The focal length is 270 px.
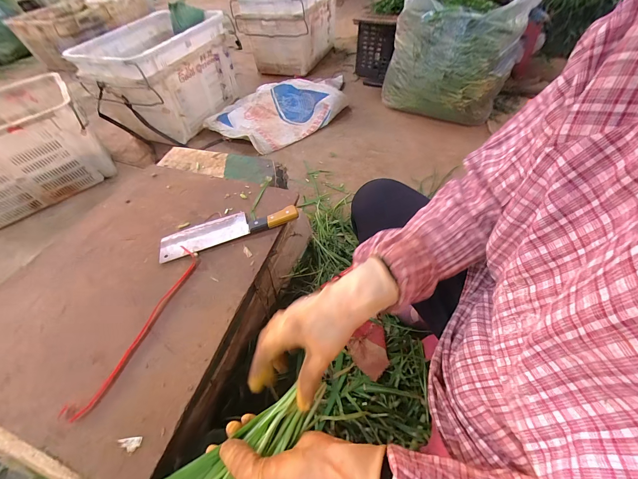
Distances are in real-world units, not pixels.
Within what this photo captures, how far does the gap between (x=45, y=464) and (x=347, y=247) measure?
0.768 metres

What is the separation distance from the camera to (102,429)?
35.3 cm

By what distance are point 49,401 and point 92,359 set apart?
0.212 feet

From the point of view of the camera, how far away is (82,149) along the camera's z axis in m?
1.125

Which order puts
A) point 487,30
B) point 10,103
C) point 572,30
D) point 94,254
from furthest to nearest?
1. point 572,30
2. point 10,103
3. point 487,30
4. point 94,254

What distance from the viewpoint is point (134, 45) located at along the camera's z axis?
136.3cm

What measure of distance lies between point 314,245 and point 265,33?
1423 millimetres

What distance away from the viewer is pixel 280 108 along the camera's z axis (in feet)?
4.660

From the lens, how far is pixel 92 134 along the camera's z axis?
117.3 cm

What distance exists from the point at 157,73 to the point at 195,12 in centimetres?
56.0

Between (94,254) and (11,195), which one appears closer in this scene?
(94,254)

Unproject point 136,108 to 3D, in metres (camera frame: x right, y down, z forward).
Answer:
(-0.835, -0.595, 1.231)

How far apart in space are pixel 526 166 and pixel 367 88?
4.940 ft

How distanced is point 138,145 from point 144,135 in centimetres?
9.4

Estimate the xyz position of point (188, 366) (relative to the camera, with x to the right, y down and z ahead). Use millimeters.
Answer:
(-191, 186, 394)

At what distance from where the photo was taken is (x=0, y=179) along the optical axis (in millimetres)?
1021

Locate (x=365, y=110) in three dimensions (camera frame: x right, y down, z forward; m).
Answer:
(0.242, -0.678, 1.416)

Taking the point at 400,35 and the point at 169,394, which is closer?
the point at 169,394

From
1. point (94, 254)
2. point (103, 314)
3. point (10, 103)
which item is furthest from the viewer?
point (10, 103)

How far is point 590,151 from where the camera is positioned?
0.187m

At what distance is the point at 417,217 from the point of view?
0.352 metres

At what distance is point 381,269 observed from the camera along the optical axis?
307 mm
